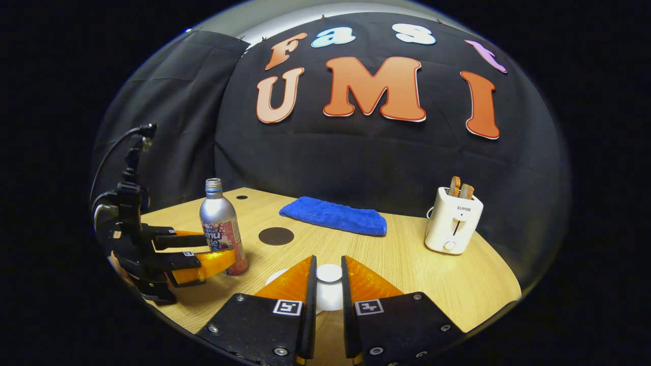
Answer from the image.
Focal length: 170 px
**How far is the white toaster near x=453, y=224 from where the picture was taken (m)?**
0.265

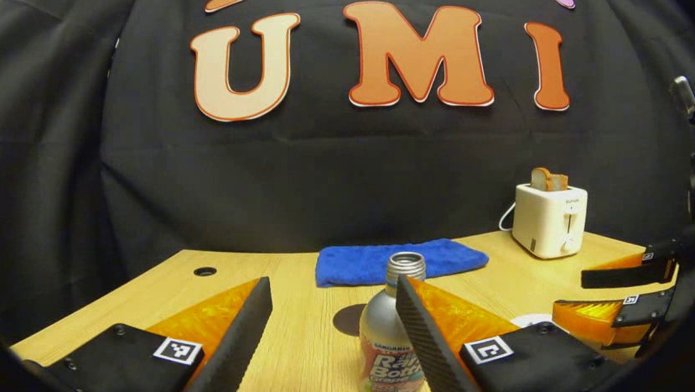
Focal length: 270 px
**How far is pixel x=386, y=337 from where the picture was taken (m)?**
0.161

